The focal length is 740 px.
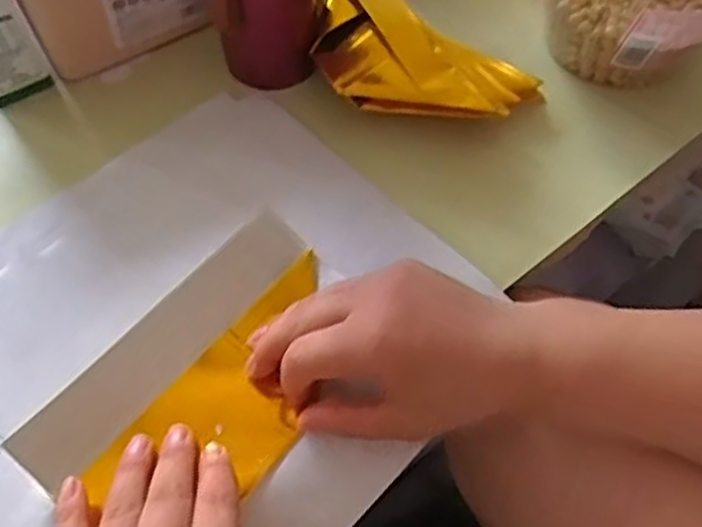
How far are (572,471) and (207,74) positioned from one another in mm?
354

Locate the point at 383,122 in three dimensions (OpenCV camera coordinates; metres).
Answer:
(0.022, -0.093, 0.488)

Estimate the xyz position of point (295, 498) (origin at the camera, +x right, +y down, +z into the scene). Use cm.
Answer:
(-2.8, 11.8, 38.3)

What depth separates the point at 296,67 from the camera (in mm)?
500

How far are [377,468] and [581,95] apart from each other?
0.292 meters

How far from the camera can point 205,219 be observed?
45.2 centimetres

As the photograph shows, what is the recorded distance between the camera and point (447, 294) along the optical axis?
36.4 centimetres

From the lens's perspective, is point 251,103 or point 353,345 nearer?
point 353,345

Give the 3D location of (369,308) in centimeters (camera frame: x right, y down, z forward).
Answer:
(0.9, 2.1, 34.9)

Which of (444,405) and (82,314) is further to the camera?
(82,314)

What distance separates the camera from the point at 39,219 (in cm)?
45.9

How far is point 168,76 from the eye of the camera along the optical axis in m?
0.529

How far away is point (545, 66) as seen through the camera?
20.74 inches

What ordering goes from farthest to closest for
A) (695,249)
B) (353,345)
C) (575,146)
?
(695,249), (575,146), (353,345)

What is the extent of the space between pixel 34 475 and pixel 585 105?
0.404 metres

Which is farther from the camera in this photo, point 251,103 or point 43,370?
point 251,103

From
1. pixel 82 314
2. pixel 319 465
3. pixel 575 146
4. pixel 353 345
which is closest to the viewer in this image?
pixel 353 345

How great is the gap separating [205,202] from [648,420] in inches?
10.93

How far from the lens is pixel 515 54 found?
21.37 inches

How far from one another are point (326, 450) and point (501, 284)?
14.1cm

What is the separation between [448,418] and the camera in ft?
1.178

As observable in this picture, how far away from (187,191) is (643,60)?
0.305 m

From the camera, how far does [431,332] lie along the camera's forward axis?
1.134 ft
